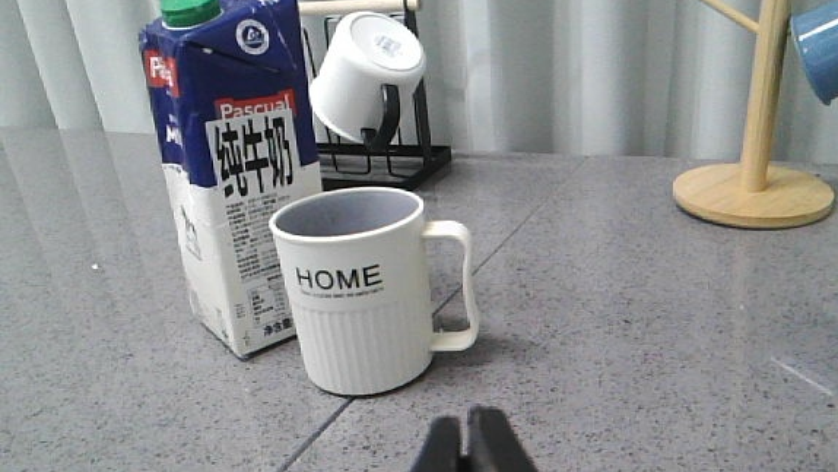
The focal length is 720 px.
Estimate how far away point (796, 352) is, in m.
0.408
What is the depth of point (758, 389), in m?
0.379
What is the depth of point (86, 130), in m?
1.070
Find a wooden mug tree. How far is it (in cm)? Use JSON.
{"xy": [751, 193], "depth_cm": 60.3}
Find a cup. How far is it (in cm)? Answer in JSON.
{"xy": [348, 244], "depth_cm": 35.5}
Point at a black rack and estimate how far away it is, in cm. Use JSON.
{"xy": [403, 164], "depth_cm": 77.6}
